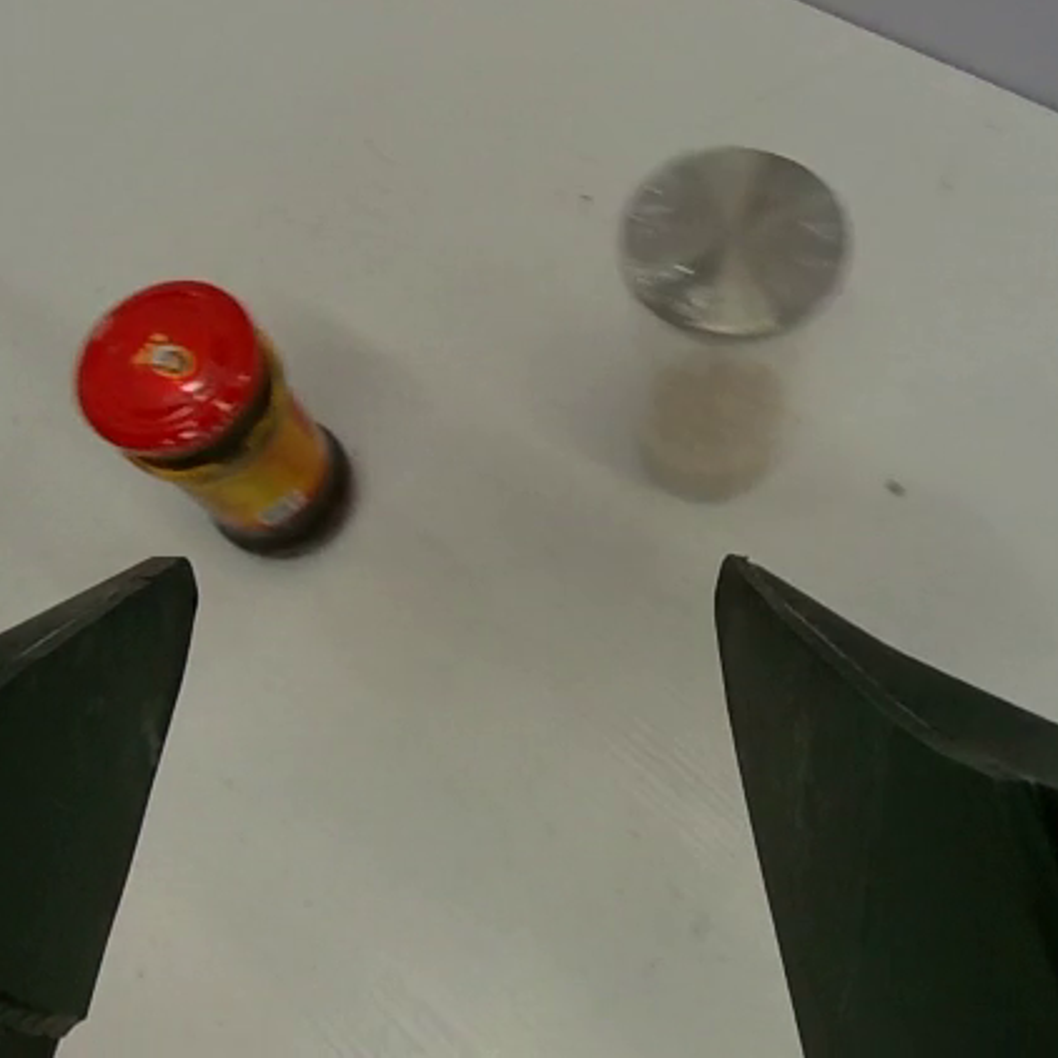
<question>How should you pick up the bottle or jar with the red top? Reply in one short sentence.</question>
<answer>Grip it gently around its sides and keep it upright.</answer>
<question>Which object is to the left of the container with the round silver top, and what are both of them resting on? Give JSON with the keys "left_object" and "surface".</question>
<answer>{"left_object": "container with a red top and yellow label", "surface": "whitish flat surface"}</answer>
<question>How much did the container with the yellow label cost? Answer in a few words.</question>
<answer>Can't tell from the photo.</answer>
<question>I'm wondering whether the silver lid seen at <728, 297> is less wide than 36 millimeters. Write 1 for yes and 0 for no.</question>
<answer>0</answer>
